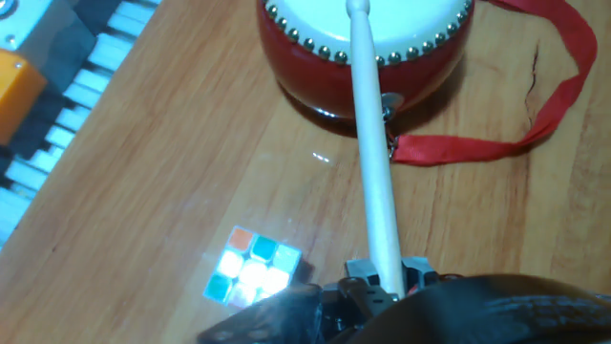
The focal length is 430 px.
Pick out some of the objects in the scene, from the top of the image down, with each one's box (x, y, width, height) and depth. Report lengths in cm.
red ribbon: [393, 0, 205, 166]; 41.4 cm
red drum: [257, 0, 217, 120]; 28.5 cm
rubik's cube: [203, 227, 99, 82]; 30.9 cm

